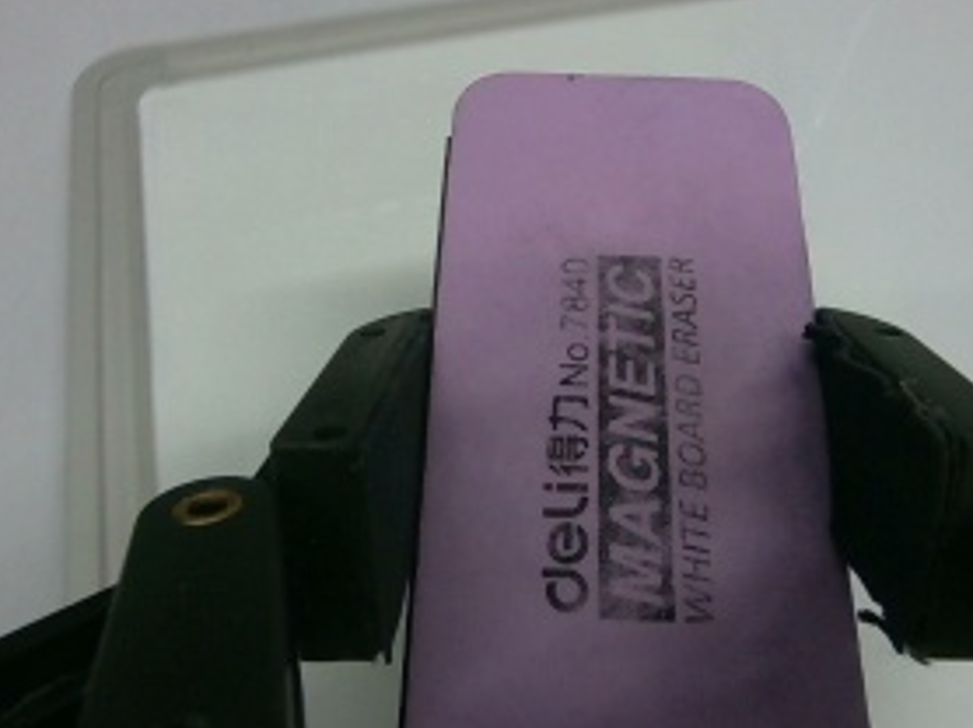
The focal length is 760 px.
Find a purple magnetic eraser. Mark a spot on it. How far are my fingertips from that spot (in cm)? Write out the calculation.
Where the fingertips would meet: at (614, 394), depth ≈ 11.4 cm
Purple magnetic eraser: at (635, 614), depth ≈ 7.7 cm
Forward = object depth − fingertip depth = 7.7 − 11.4 = -3.7 cm
Right of the fingertips ≈ -0.1 cm
Down from the fingertips ≈ 2.0 cm
Total distance = √(forward² + right² + down²) = √((-3.7)² + (-0.1)² + 2.0²) = 4.2 cm
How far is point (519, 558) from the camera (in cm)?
7.9
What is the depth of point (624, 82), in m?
0.105
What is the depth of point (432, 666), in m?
0.075
